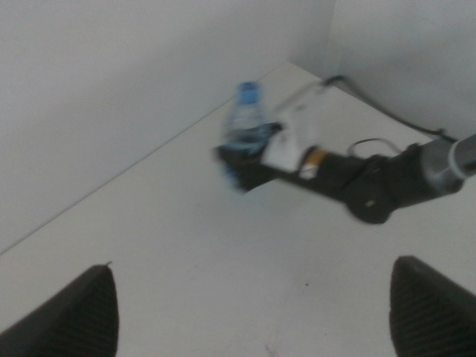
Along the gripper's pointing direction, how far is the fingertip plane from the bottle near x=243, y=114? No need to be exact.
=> 0.43 meters
